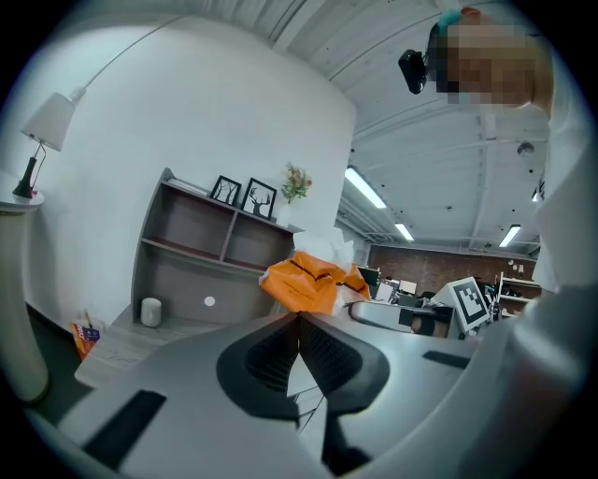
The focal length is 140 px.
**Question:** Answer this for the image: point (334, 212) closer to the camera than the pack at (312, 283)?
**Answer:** no

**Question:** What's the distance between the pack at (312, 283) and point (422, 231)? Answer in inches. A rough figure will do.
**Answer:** 179

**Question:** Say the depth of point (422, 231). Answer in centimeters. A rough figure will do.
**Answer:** 319

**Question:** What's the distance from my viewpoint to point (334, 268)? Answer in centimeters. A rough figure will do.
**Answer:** 18

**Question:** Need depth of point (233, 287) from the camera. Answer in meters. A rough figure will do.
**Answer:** 0.65

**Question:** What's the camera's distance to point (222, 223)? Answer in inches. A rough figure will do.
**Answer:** 24

